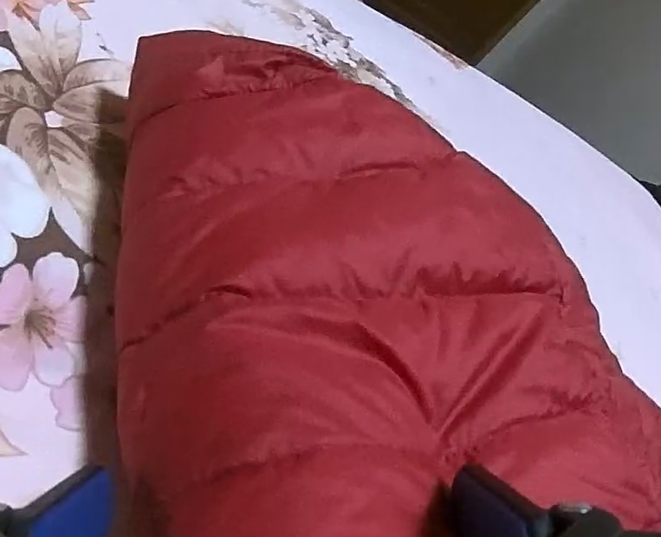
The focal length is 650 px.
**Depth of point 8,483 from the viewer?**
Maybe 13.3 cm.

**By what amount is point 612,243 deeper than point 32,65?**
33.7 cm behind.

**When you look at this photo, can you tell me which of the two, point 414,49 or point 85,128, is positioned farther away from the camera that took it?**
Point 414,49 sits farther back.

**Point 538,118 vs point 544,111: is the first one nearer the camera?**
Yes

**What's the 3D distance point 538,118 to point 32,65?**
Around 60.2 cm, point to point.

